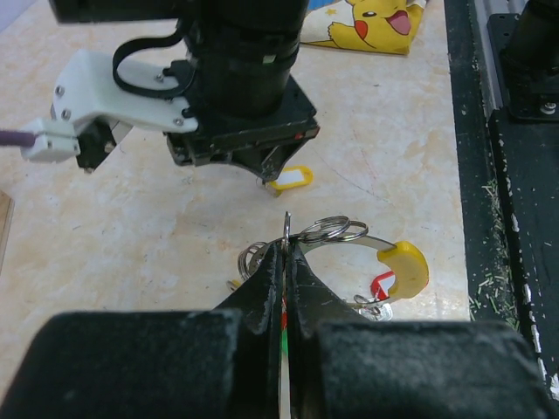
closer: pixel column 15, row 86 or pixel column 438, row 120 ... pixel column 438, row 120
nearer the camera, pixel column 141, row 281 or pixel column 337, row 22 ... pixel column 141, row 281
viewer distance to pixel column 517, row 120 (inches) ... 13.8
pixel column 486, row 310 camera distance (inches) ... 10.8
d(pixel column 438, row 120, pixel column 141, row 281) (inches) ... 13.4
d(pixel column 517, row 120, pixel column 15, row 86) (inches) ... 25.1
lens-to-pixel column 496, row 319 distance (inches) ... 10.6
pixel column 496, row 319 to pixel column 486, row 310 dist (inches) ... 0.4
